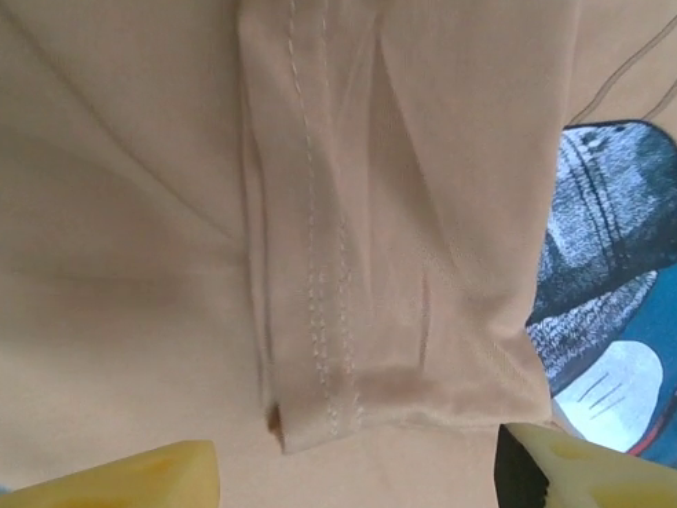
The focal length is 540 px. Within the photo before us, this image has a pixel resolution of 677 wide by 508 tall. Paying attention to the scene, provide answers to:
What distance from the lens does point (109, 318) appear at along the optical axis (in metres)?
0.112

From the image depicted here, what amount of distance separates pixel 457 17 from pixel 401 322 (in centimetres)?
7.3

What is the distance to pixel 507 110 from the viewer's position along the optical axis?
0.126 m

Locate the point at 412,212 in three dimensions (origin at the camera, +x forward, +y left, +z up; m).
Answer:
(0.128, -0.017, 0.010)

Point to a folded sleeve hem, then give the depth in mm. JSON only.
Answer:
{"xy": [314, 388], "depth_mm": 139}

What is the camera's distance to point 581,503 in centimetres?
6.5

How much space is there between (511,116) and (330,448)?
99 mm

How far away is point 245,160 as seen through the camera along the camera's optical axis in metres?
0.109

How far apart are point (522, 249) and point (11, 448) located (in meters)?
0.130

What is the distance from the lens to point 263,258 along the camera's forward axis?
0.390 ft

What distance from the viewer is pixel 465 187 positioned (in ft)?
0.428

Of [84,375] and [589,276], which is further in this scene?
[589,276]

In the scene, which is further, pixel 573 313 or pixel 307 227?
pixel 573 313

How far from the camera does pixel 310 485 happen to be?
15.3 centimetres

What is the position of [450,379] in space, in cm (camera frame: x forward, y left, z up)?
(15.4, -3.2, -3.6)

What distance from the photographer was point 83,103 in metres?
0.095

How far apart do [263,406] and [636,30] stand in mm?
130

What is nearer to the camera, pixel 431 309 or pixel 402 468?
pixel 431 309
